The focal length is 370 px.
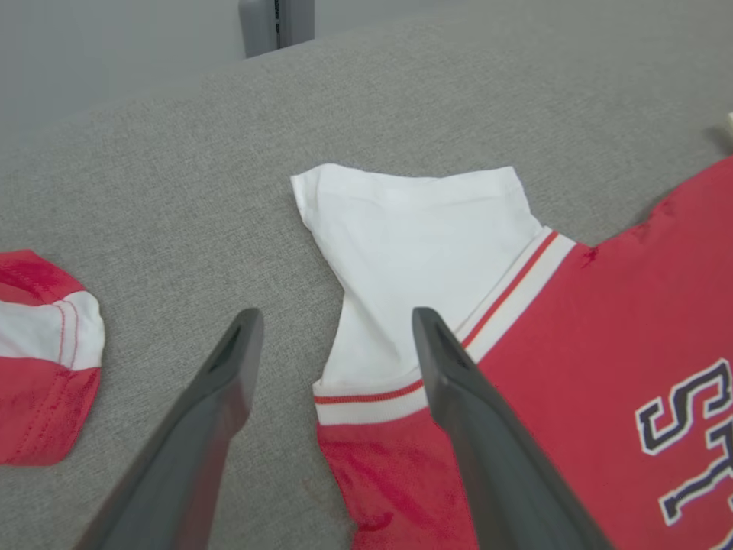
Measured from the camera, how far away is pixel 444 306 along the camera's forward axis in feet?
0.605

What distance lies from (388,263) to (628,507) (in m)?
0.154

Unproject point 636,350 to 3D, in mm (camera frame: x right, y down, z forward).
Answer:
(136, 38, 190)

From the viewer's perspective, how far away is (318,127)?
24.2cm

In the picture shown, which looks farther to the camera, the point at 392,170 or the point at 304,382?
the point at 392,170

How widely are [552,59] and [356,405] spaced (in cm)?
30.7

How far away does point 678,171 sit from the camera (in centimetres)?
25.6

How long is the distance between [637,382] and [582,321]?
39 millimetres

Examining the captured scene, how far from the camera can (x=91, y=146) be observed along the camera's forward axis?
0.731ft

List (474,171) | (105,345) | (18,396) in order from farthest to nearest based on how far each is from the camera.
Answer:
1. (474,171)
2. (105,345)
3. (18,396)

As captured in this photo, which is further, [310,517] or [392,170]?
[392,170]

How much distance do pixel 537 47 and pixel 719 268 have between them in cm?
21.1

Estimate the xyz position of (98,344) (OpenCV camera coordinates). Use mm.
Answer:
(-119, 31, 157)

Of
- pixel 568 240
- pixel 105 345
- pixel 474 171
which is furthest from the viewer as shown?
pixel 474 171

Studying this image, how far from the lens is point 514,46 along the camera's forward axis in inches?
12.03

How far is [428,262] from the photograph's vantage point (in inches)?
7.65

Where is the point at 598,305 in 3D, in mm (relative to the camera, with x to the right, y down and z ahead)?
(118, 16, 195)

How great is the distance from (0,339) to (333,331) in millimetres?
137

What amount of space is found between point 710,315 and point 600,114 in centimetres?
15.4

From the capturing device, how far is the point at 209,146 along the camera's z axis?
0.746ft

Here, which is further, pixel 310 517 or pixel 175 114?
pixel 175 114

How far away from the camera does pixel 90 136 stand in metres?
0.228

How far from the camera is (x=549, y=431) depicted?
0.166 m
